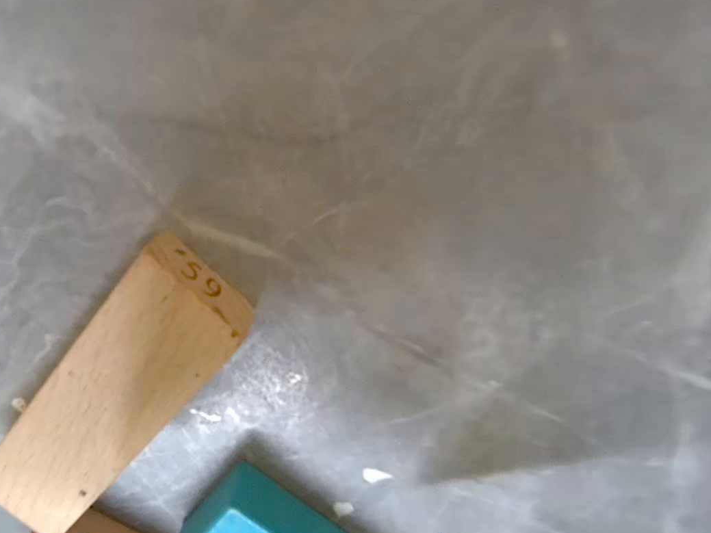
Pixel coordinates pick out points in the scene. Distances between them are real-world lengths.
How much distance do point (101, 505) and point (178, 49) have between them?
4.25 inches

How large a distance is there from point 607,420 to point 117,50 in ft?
0.393

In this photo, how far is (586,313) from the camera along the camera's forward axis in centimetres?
10.1

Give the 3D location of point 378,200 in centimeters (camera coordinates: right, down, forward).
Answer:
(0.3, -1.1, 9.1)

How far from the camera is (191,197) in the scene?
8.8 cm

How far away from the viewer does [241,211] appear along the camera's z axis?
3.53 inches

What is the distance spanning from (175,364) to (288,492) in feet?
0.161

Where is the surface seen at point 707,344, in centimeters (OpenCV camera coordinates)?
(6.5, 1.5, 10.5)

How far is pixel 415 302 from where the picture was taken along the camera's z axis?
0.098 m

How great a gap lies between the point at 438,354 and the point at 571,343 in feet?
0.082

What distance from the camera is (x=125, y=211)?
8.8 cm

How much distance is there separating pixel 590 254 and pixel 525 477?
0.049 metres

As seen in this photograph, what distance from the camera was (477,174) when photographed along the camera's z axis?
0.091 meters

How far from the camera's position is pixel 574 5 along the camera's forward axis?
0.084m

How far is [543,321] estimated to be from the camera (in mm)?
101

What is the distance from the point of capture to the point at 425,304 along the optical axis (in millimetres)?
98

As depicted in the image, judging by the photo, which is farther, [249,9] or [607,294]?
[607,294]

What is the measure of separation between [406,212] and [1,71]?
0.081 m

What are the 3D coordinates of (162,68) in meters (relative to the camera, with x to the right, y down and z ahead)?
(-0.035, -0.034, 0.081)

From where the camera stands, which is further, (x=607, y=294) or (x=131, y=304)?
(x=607, y=294)
